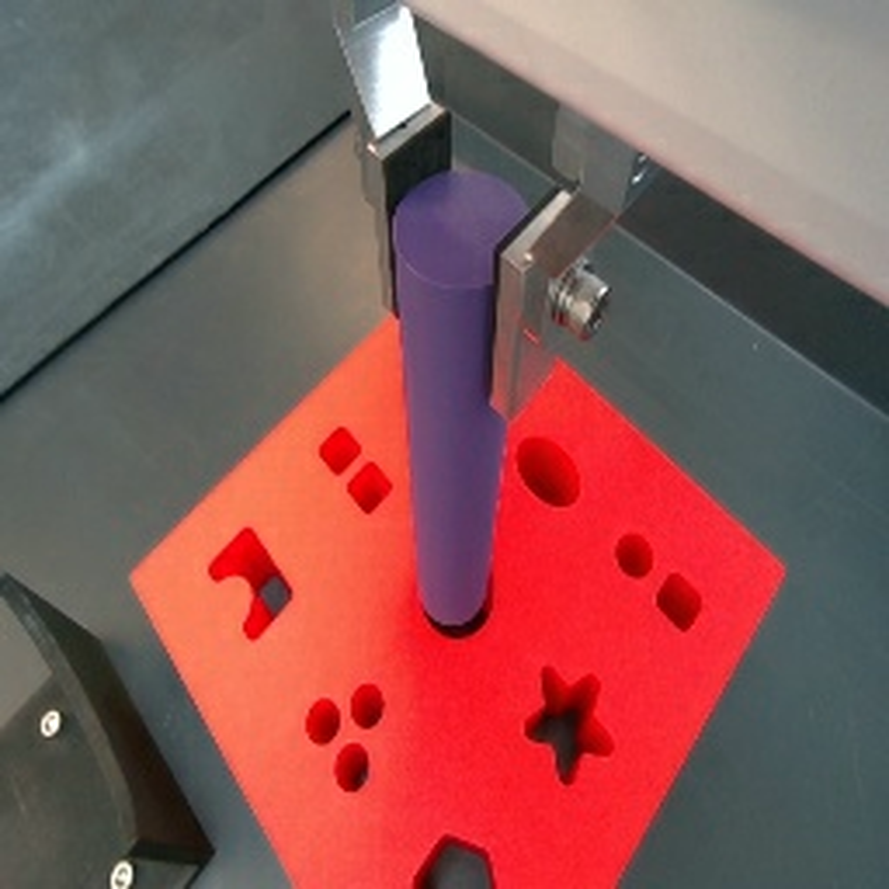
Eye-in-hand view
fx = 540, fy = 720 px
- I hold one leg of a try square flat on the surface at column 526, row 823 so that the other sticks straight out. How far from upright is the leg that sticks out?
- 0 deg
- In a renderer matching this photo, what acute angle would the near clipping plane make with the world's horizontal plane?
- 32 deg
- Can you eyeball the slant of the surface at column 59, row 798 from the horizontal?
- 1 deg
